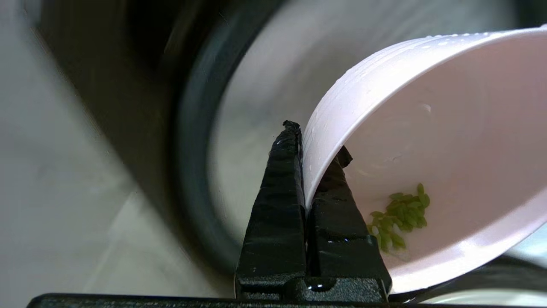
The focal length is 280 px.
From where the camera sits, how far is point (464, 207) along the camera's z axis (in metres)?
0.177

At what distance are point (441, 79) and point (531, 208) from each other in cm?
9.0

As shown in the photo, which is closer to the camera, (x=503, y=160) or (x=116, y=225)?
(x=503, y=160)

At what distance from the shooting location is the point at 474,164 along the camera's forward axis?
0.560 ft

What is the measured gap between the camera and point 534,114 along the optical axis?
0.452 feet

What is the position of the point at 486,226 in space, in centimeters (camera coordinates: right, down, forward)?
(13.2, 4.1, 17.0)

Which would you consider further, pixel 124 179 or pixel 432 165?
pixel 124 179

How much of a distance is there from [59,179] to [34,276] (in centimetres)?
15.1

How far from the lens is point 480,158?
0.168 metres

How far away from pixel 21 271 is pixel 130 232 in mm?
149

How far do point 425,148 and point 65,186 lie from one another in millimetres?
408

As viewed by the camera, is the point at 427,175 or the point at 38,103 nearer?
the point at 427,175

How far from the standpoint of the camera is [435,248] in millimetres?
178

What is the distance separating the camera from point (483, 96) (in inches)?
5.78

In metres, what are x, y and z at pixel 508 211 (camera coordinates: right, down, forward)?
(0.139, 0.031, 0.163)

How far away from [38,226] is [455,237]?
46.6 centimetres

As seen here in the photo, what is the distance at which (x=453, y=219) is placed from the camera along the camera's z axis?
0.587 feet

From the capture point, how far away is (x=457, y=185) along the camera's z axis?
0.177 metres

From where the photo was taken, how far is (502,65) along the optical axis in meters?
0.126

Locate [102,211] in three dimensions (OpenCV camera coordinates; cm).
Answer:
(-23.2, 7.1, 37.5)

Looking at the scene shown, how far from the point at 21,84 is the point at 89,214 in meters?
0.174
